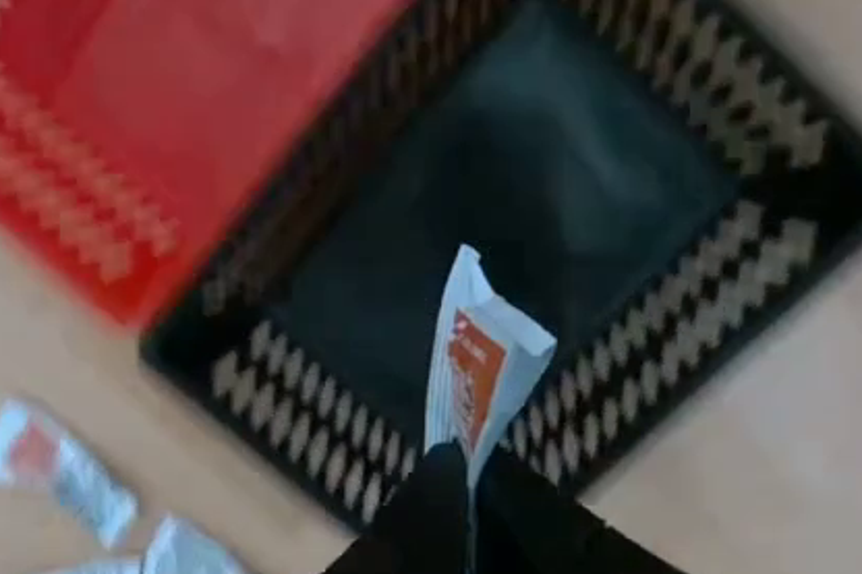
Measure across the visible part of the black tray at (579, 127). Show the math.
Real size ≈ 15.1 cm
Opposite edges: (282, 471), (743, 18)
Size in pixels = √((743 − 282)² + (471 − 18)²) = 646 px
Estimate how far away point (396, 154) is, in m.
0.200
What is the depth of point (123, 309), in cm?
17.1
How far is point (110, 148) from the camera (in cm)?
21.1
